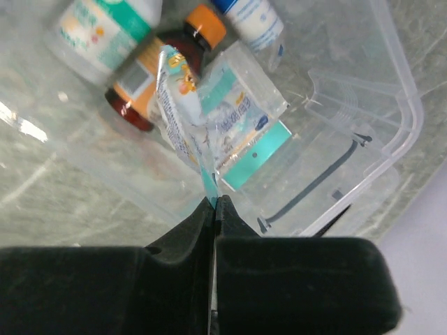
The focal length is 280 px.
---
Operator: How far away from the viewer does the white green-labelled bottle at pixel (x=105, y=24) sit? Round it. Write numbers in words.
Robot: seventeen centimetres
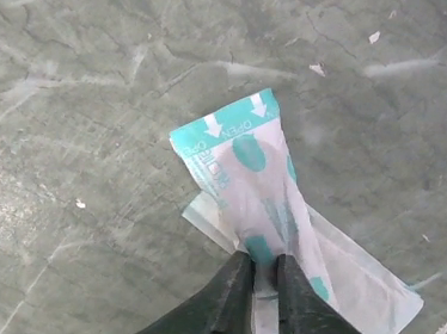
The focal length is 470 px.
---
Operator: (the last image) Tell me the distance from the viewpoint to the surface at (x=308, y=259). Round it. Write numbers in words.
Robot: fifteen centimetres
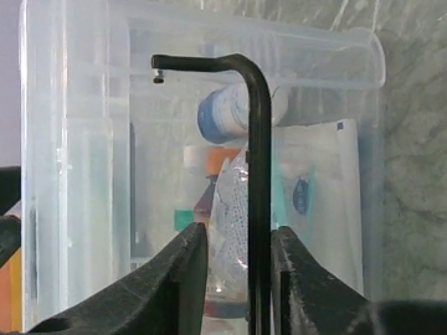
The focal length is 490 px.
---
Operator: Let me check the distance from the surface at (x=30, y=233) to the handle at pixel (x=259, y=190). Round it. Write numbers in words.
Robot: seven centimetres
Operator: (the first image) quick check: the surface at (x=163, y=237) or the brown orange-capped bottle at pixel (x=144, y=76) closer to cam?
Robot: the surface at (x=163, y=237)
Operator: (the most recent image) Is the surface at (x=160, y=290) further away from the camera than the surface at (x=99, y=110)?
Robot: no
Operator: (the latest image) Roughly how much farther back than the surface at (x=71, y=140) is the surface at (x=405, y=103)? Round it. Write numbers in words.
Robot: four centimetres
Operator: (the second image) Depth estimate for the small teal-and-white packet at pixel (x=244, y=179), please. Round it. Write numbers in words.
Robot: fifteen centimetres
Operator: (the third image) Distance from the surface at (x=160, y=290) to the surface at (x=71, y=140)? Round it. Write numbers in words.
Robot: seven centimetres
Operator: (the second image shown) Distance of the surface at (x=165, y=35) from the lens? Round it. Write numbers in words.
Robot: fourteen centimetres
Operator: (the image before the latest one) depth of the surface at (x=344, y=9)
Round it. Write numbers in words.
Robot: fourteen centimetres
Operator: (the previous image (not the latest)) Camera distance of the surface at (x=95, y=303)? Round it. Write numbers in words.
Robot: fifteen centimetres
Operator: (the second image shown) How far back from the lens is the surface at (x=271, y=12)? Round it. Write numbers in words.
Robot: fourteen centimetres
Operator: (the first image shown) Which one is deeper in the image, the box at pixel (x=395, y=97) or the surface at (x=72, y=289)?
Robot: the box at pixel (x=395, y=97)
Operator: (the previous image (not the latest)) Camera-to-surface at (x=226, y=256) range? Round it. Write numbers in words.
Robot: fifteen centimetres
